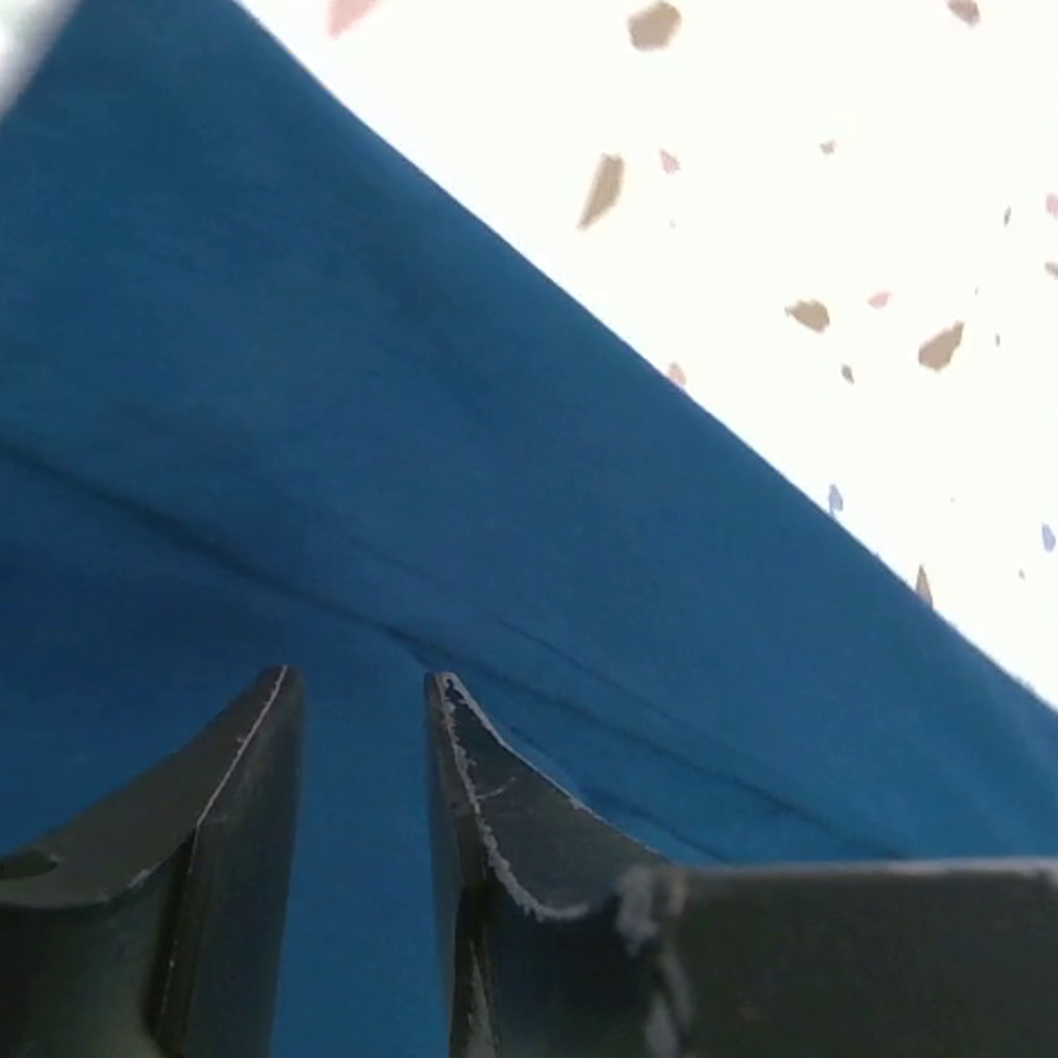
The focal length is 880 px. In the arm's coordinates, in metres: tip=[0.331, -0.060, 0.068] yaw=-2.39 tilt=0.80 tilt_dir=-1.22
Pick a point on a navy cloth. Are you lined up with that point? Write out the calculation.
Navy cloth: pixel (202, 404)
Going straight down, the gripper lands at: (277, 622)
Offset right in the image ≈ -0.016 m
Offset up in the image ≈ 0.049 m
Image right, in the arm's axes = (cos(yaw), sin(yaw)) = (cos(-2.39), sin(-2.39)) = (-0.731, -0.683)
Image up, in the arm's axes = (-sin(yaw), cos(yaw)) = (0.683, -0.731)
Move = offset right × image right + offset up × image up = -0.016 × (-0.731, -0.683) + 0.049 × (0.683, -0.731) = (0.045, -0.025) m
Target = tip + move = (0.331, -0.060) + (0.045, -0.025) = (0.376, -0.085) m
Distance to move = √(0.045² + (-0.025)²) = 0.051 m
Lined up (within 0.02 m)? 0.051 ≥ 0.02, so no
